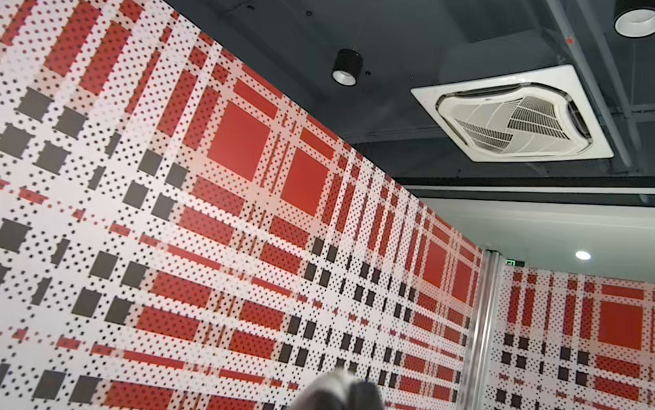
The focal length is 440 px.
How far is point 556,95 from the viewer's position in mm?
2249

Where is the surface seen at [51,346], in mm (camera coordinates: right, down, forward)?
(-242, 114, 410)

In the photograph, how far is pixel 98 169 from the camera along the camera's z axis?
0.425 metres

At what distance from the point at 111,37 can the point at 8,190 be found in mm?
158

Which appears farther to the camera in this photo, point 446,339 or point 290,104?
point 446,339

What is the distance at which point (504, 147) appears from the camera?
287.7 cm

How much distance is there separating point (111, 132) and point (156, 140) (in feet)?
0.146

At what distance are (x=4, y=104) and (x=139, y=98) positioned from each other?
0.111 meters

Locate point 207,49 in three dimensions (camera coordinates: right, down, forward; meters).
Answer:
(-0.136, -0.168, 0.494)

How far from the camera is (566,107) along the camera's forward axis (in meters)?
2.293

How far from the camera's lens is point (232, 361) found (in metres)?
0.542

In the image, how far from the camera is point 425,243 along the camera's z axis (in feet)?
2.696

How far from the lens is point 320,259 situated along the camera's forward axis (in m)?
0.634

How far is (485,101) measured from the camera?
2.512m

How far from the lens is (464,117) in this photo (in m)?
2.735

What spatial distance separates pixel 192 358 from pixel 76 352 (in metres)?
0.119

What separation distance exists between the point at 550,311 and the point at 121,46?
0.864 meters

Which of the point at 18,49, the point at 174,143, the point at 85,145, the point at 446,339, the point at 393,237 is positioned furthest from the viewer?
the point at 446,339

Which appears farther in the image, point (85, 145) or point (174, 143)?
point (174, 143)

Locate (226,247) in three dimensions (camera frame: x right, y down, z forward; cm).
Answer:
(-11.7, 4.4, 52.6)

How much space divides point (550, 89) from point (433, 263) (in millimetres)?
1818

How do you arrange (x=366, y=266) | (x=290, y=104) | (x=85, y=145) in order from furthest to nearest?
(x=366, y=266), (x=290, y=104), (x=85, y=145)

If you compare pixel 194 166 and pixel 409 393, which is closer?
pixel 194 166
